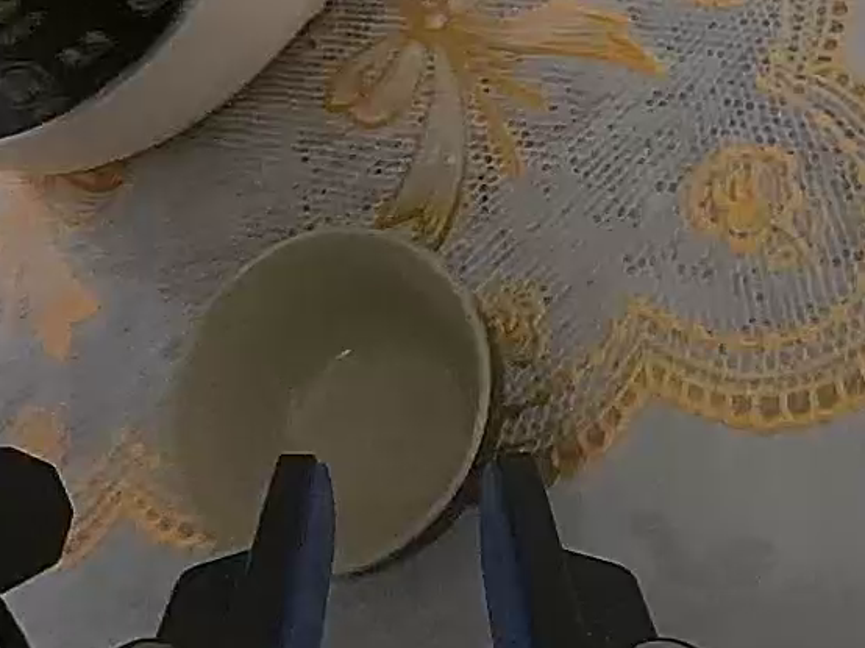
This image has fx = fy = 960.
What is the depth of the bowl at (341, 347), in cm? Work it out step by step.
True span ≈ 5.4 cm
Opposite edges: (185, 355), (482, 435)
Span in the image = √((482 - 185)² + (435 - 355)²) = 308 px
Depth = focal length · true span / span in the image = 960 · 5.4 / 308 = 16.8 cm
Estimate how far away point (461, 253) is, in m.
0.190
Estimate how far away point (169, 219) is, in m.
0.225
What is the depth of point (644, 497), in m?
0.158
